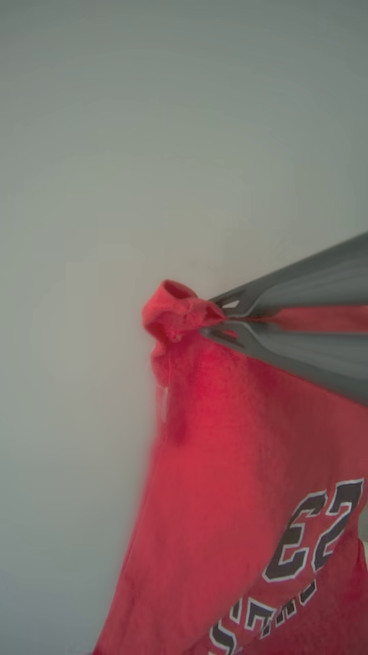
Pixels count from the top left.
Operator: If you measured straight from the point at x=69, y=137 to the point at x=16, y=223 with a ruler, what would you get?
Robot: Roughly 10 cm in a straight line.
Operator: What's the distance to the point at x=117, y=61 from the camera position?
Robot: Somewhere near 23 cm.
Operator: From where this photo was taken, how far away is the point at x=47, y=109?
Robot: I'd estimate 23 cm.
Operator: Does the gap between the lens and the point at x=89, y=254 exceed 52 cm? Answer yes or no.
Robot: No
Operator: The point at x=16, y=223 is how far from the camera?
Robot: 25 cm.
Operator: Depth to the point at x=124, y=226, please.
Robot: It's 27 cm away.
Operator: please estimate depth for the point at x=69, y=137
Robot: Looks like 24 cm.
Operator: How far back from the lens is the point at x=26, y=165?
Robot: About 24 cm from the camera.
